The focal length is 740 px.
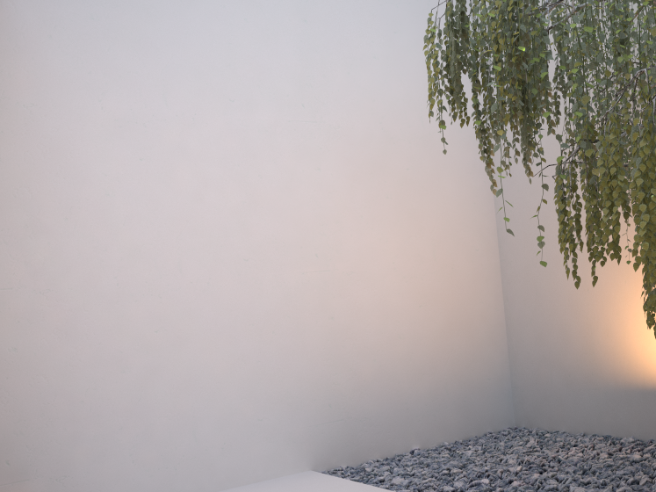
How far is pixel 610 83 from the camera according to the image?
216cm

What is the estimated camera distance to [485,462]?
3851mm

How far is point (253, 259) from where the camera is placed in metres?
4.29

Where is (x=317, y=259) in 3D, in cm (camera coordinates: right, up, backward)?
(-5, -8, -444)

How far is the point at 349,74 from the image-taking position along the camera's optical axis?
4694 mm

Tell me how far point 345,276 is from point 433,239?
0.67m

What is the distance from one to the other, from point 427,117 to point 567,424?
7.21ft

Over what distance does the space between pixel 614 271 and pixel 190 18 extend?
2.70 metres

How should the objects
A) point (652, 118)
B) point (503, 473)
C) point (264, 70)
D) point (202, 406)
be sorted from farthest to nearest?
point (264, 70)
point (202, 406)
point (503, 473)
point (652, 118)

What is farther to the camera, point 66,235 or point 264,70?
point 264,70

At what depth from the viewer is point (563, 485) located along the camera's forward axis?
3.03 m

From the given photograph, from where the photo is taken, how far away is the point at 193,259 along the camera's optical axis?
4.16m

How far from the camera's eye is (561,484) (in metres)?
3.13

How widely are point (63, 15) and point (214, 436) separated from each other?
86.9 inches

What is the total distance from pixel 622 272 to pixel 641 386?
651 millimetres

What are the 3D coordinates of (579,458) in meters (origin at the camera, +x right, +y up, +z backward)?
(1.28, -1.08, -3.54)

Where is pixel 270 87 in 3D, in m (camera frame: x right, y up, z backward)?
(-0.31, 0.89, -4.48)

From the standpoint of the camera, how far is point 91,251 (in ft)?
13.1

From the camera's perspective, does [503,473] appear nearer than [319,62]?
Yes

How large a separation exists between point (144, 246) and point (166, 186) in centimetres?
33

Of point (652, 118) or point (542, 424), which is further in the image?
point (542, 424)

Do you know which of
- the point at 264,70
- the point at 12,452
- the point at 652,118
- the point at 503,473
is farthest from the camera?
the point at 264,70

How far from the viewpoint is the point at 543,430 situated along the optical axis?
177 inches
